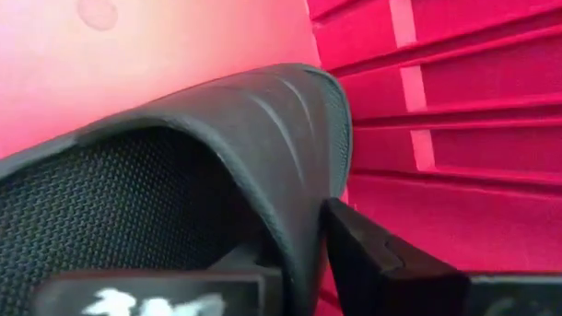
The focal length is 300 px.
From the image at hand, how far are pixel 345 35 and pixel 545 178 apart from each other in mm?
105

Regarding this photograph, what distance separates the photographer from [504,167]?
0.113m

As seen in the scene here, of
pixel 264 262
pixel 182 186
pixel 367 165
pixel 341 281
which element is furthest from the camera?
pixel 367 165

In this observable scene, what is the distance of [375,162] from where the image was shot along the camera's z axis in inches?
6.29

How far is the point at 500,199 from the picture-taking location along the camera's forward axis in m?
0.116

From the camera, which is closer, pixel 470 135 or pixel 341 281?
pixel 341 281

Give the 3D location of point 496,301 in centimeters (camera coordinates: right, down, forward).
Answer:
(2.5, 1.7, 3.4)

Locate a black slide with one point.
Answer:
(216,165)

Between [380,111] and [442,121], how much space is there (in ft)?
0.102

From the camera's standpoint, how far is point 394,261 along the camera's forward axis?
2.38 inches

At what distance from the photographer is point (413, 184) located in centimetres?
14.5

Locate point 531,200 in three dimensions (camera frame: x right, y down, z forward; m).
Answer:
(0.092, 0.016, 0.108)

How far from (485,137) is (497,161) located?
0.010m

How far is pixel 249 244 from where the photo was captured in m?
0.068

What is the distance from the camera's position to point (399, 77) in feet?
0.444

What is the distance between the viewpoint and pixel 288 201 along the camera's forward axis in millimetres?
74

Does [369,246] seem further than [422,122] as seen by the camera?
No
